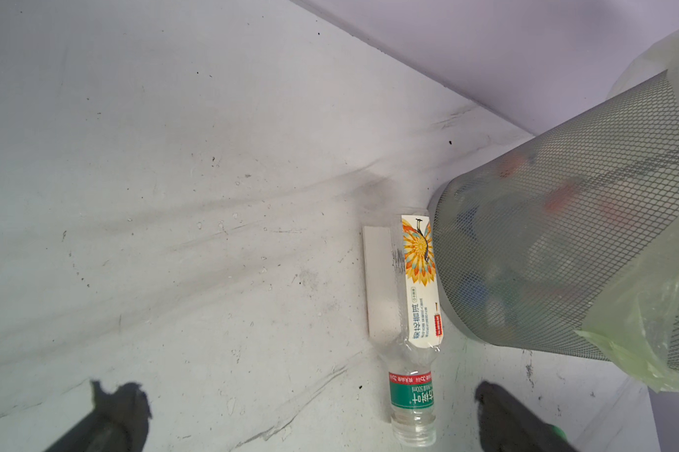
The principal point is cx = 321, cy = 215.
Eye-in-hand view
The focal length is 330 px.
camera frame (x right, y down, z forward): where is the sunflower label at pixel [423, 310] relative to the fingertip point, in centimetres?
9.9, 3.3, 21.2

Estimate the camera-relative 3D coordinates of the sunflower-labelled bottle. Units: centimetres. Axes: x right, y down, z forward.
8.6, 15.3, 30.3

